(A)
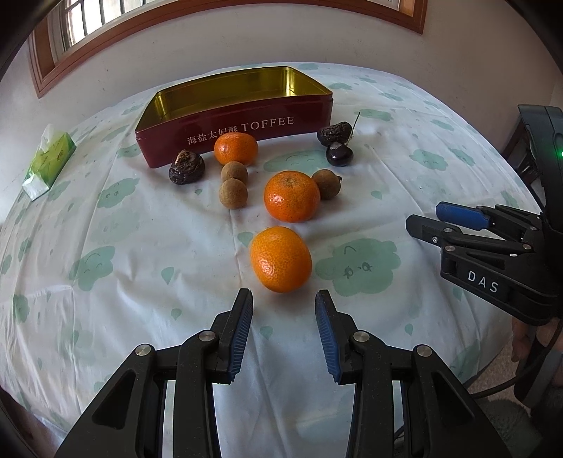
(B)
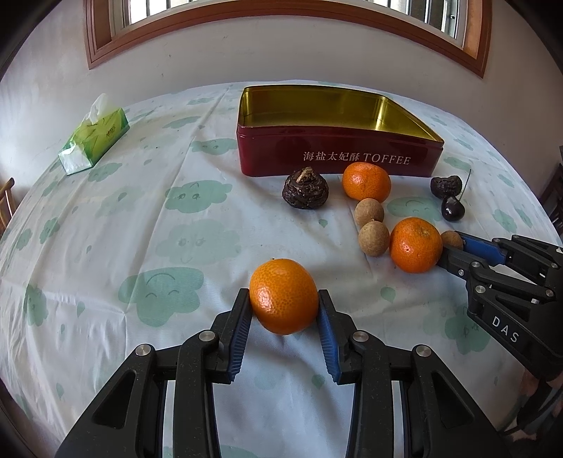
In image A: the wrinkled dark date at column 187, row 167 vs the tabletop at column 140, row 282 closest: The tabletop.
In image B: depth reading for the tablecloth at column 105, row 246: 15 cm.
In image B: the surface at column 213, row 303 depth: 13 cm.
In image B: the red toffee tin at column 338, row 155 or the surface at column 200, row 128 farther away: The surface at column 200, row 128.
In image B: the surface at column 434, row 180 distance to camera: 18 cm.
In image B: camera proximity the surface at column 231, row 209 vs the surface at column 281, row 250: The surface at column 281, row 250.
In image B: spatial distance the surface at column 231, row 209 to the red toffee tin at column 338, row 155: 11 cm.
